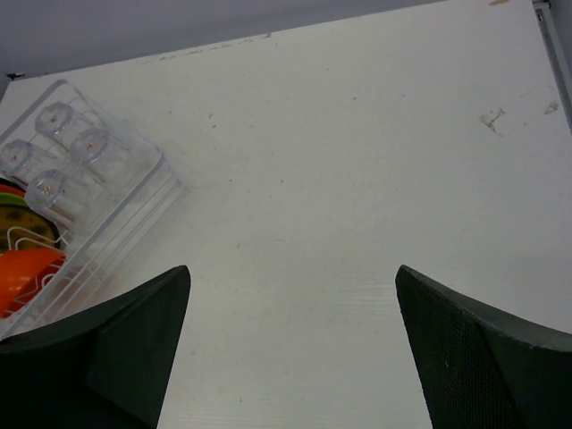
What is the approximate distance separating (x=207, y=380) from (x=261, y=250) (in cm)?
18.5

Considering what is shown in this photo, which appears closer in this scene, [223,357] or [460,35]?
[223,357]

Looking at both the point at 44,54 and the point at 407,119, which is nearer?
the point at 407,119

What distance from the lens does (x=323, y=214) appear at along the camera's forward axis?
1.655 feet

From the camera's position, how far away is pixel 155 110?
0.666 m

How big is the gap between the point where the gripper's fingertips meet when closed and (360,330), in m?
0.321

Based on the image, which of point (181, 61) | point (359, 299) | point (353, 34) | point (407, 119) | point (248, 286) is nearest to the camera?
point (359, 299)

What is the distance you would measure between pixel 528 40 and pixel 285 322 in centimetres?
55.1

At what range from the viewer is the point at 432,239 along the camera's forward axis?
0.455 m

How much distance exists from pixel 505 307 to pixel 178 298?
0.404 metres

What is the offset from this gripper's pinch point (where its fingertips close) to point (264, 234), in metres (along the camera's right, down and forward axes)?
(-0.041, 0.003, 0.367)

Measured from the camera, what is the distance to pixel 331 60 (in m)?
0.606

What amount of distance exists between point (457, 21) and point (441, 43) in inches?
2.00

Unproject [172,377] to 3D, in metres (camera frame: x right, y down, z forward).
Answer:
(-0.162, 0.212, 0.470)

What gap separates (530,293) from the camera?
0.405 meters

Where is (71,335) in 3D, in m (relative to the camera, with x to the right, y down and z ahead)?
(-0.049, 0.026, 0.077)

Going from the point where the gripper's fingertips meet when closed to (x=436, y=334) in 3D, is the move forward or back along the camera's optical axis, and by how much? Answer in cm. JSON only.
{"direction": "back", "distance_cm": 4.3}

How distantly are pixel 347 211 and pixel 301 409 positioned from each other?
10.28 inches

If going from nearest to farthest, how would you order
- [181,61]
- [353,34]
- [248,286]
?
1. [248,286]
2. [353,34]
3. [181,61]

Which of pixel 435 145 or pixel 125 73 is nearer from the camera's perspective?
pixel 435 145

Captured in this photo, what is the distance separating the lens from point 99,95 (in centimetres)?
72.3

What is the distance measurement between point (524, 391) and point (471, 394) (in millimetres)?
22

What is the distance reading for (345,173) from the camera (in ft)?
1.705

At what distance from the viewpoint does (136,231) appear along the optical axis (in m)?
0.572

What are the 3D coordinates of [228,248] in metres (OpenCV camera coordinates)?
(-0.096, 0.041, 0.522)

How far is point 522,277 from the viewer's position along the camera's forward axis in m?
0.413

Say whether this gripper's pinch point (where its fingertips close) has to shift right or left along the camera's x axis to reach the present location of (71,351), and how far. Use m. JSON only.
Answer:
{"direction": "left", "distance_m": 0.044}
